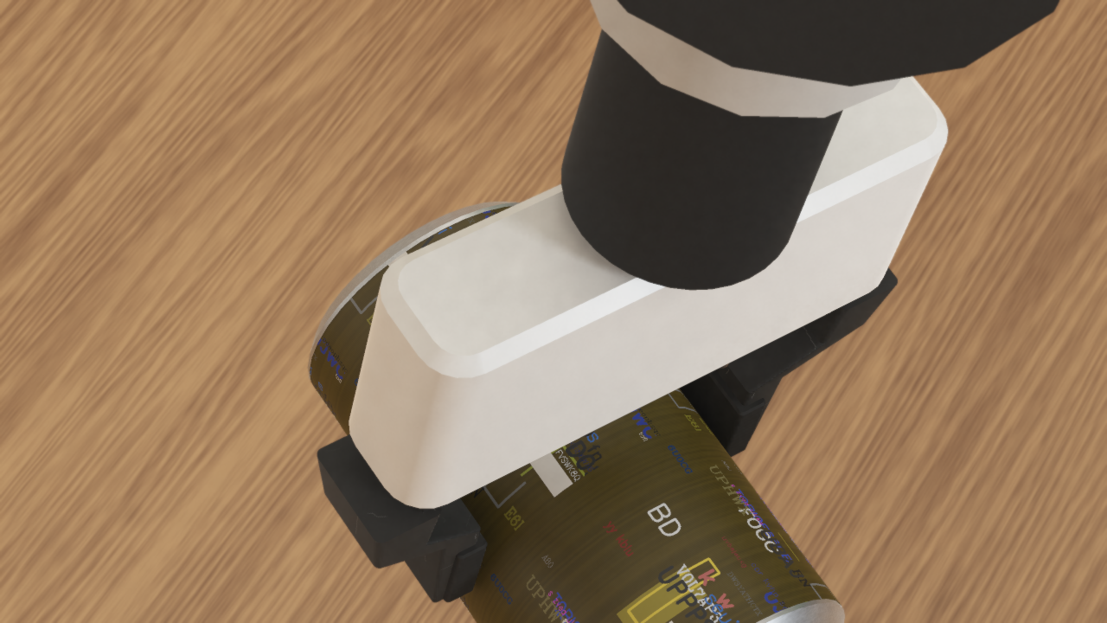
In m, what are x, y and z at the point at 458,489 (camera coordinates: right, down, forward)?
(-0.018, 0.035, 0.633)

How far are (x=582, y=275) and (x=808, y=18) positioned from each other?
12.1 centimetres

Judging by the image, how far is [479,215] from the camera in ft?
2.339

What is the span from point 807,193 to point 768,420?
1.178 meters

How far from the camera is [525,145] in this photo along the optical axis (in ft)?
6.243

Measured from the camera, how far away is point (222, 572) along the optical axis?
1705 mm

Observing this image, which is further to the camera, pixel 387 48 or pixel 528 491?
pixel 387 48

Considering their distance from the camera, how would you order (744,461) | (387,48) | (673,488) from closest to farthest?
(673,488) → (744,461) → (387,48)

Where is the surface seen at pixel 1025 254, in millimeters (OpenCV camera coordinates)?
(268, -32, 1852)

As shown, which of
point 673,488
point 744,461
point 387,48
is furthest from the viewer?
point 387,48

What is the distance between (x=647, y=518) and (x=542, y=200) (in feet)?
0.303

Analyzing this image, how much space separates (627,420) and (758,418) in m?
0.039

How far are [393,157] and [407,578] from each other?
0.983 ft

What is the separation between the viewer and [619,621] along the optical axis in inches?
26.44

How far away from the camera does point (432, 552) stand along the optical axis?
26.66 inches

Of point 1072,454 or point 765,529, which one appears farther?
point 1072,454

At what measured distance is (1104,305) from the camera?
6.000 ft

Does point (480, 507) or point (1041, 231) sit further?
point (1041, 231)

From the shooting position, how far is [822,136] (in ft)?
1.898

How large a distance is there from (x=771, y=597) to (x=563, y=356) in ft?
0.300

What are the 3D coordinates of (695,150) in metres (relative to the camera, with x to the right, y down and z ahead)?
(0.025, -0.028, 0.571)

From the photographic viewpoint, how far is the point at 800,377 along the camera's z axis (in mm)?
1793

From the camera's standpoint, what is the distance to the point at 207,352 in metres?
1.801
